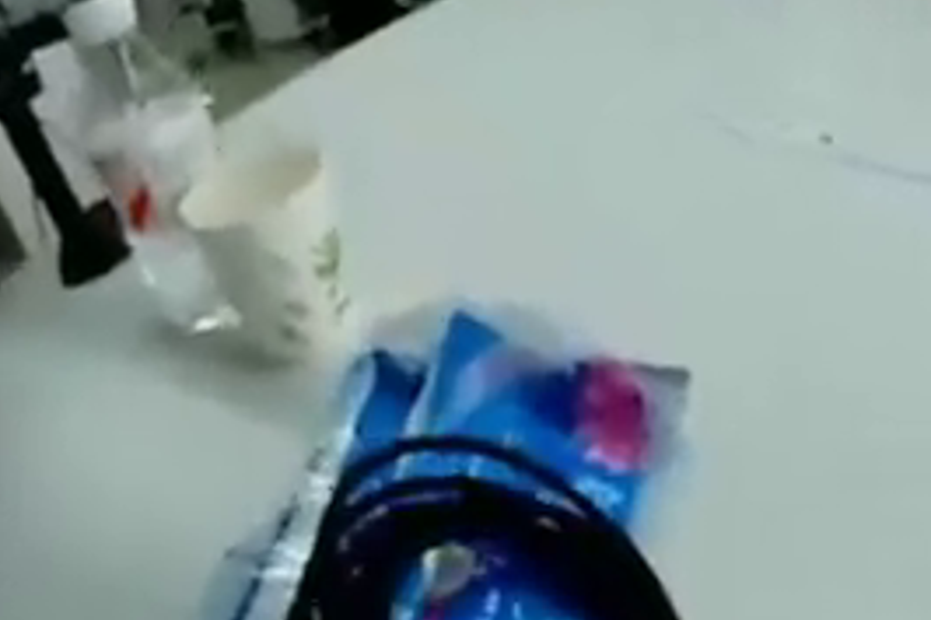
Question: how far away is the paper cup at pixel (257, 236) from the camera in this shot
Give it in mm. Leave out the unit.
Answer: 289

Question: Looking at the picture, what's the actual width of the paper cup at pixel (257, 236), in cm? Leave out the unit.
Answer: 5.7

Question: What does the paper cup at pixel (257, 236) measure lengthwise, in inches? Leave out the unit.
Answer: 3.9

